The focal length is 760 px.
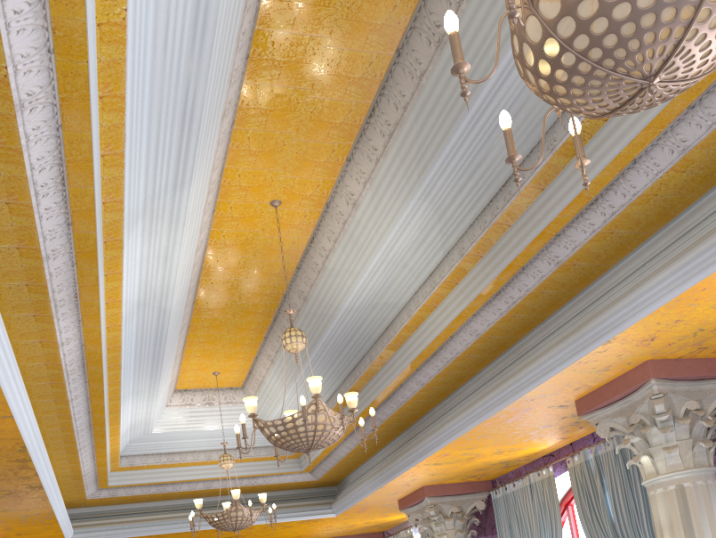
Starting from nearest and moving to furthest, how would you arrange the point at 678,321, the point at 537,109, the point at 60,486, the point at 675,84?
1. the point at 675,84
2. the point at 537,109
3. the point at 678,321
4. the point at 60,486

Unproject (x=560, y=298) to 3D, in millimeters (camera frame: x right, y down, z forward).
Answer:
(1601, 234, 6190)

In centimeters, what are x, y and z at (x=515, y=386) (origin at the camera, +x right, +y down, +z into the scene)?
(135, 97, 654)

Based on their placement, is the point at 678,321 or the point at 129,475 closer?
the point at 678,321

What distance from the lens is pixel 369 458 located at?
10551 millimetres

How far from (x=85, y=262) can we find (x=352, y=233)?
2.41 metres

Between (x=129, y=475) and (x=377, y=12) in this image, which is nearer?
(x=377, y=12)

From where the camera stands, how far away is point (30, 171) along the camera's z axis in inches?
152

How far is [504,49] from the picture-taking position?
15.3 ft

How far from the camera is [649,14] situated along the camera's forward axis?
7.17ft

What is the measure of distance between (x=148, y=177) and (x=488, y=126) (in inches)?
84.4

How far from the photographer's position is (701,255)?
4.64m

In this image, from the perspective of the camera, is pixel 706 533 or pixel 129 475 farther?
pixel 129 475

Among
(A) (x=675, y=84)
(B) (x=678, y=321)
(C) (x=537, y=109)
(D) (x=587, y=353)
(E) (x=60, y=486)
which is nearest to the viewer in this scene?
(A) (x=675, y=84)

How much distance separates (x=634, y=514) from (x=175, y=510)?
22.8ft

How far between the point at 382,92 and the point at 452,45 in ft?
10.6

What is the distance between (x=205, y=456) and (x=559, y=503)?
5001mm

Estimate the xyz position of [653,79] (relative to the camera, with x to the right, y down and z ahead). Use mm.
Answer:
(811, -493, 2321)

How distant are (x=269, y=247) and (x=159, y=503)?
588 centimetres

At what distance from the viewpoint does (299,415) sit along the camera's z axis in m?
5.47

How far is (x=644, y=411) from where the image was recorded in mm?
6325

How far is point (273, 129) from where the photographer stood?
578cm

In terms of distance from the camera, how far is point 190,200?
5.54 meters
